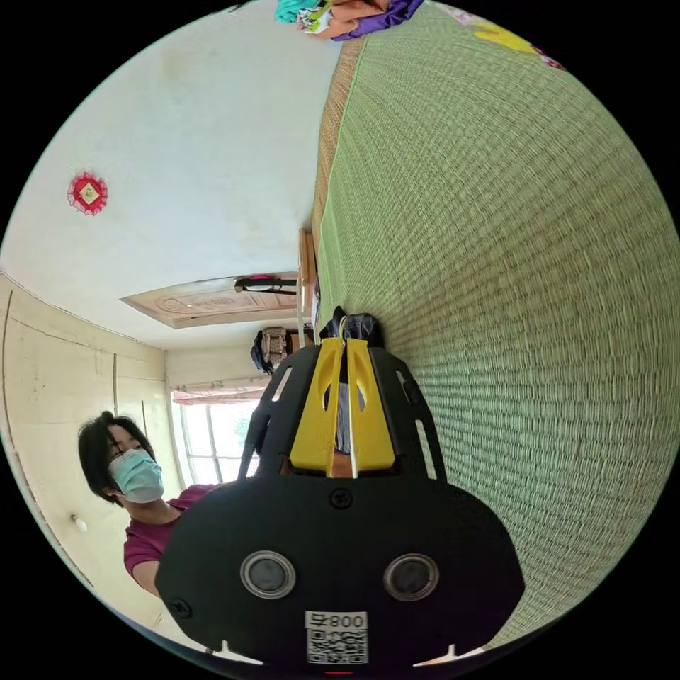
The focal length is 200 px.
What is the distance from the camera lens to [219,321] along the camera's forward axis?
6.887 feet

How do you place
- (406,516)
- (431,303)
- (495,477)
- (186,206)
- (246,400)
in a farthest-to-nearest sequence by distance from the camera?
(246,400) → (186,206) → (431,303) → (495,477) → (406,516)

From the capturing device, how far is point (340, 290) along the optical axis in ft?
1.47

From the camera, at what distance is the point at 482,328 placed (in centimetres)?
9.5

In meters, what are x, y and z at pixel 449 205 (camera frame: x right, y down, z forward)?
(0.072, -0.092, 0.101)

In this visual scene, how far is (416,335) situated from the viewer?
0.17m

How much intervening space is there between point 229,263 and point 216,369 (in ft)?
7.81

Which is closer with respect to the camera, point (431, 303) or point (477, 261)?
point (477, 261)

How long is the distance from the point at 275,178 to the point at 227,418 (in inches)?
142.84

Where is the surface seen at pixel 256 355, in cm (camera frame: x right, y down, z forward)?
(-111.3, 14.7, 243.4)

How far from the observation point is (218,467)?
9.407ft

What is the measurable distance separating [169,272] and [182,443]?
3356 millimetres

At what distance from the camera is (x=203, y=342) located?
2648 mm

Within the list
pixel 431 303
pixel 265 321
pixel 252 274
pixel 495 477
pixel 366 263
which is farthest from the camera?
pixel 265 321

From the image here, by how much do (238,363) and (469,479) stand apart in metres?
3.40

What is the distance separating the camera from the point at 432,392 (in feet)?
0.48

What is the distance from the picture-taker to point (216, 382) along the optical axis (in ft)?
9.29

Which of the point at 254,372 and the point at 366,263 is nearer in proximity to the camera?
the point at 366,263

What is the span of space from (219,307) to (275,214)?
144.4 cm

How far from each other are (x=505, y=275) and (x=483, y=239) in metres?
0.03

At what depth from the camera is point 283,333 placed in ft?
8.27

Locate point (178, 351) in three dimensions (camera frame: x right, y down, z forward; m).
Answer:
(-2.838, 0.133, 2.727)

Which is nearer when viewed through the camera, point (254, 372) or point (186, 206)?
point (186, 206)
